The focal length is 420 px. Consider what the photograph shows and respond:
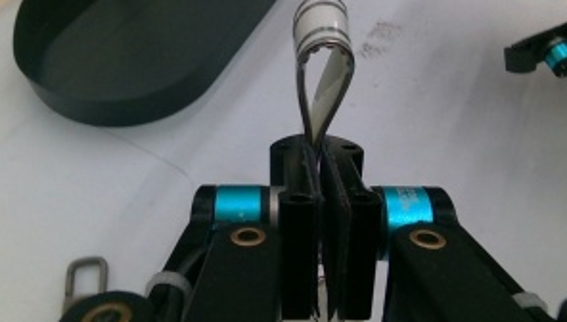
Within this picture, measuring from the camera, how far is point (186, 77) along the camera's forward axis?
0.28m

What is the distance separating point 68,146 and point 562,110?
0.36 metres

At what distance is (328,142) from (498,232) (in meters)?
0.20

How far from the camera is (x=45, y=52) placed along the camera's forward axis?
30.9cm

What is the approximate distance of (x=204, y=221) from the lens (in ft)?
0.28

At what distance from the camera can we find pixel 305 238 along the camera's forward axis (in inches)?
3.28

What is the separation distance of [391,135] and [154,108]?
16.6 centimetres

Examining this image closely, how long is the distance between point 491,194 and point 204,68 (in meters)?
0.21

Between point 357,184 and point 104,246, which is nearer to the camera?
point 357,184

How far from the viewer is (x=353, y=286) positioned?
85mm

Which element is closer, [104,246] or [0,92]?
[104,246]

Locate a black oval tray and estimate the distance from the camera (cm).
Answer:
(156, 27), 33.3 cm

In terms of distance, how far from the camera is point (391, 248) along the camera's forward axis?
74 mm

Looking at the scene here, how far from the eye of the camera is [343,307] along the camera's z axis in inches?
3.42

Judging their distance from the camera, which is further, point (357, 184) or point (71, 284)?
point (71, 284)

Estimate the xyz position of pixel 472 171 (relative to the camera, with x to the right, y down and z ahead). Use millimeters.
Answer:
(128, 7, 287)

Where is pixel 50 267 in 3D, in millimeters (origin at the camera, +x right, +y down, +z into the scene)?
(-132, 60, 232)

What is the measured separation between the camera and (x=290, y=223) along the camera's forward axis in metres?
0.08
